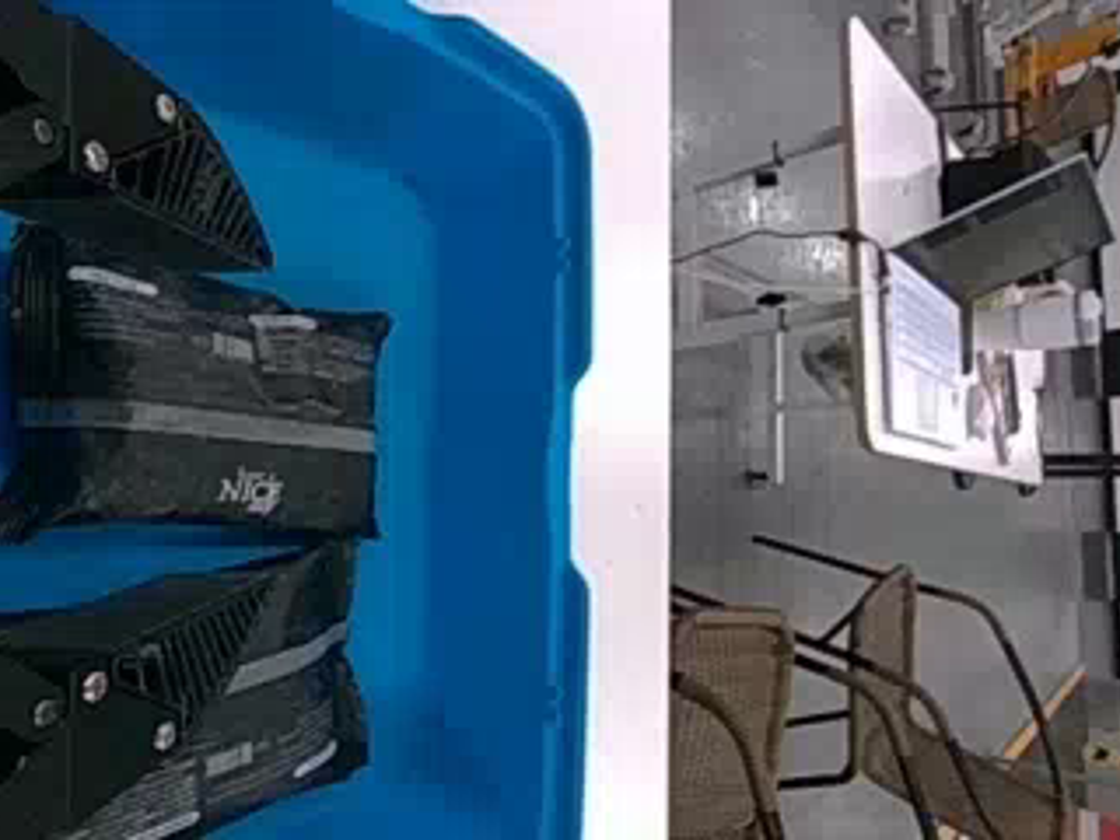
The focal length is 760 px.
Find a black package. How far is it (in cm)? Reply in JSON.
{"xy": [197, 386], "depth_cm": 23.0}
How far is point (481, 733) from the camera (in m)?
0.308
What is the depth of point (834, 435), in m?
2.727
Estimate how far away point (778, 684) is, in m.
1.328
